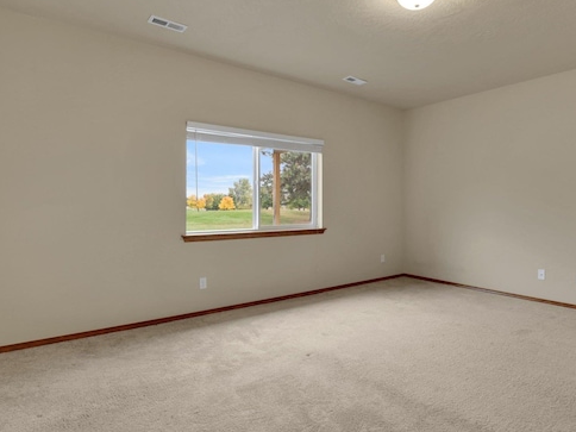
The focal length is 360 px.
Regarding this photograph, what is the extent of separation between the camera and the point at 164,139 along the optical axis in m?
3.58

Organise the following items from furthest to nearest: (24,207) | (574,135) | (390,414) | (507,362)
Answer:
(574,135) → (24,207) → (507,362) → (390,414)

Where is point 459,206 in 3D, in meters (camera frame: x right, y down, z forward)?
(2.38, -0.14, 4.84)

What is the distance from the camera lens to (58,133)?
10.2 feet

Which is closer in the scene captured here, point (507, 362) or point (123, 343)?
point (507, 362)

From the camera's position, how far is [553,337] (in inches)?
115

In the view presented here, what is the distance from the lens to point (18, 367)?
2.71 meters

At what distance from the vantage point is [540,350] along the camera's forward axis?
268cm

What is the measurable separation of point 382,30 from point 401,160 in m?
2.91

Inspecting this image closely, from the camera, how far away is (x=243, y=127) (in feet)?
13.2

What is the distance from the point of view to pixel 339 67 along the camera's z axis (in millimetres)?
3849

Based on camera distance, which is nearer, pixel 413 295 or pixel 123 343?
pixel 123 343

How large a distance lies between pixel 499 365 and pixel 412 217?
3261 mm

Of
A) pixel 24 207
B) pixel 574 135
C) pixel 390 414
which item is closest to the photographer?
pixel 390 414

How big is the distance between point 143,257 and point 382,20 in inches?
115

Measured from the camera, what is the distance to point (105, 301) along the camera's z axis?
335 centimetres

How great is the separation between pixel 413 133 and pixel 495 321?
3.10 metres

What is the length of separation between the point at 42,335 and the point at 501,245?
483 cm

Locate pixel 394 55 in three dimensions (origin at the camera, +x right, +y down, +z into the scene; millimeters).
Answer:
(1059, -1591, 3465)

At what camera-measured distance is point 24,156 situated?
3.01 m

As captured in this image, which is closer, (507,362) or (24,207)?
(507,362)

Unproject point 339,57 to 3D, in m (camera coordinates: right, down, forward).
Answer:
(0.53, -1.60, 3.58)

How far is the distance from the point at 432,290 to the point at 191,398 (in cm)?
343
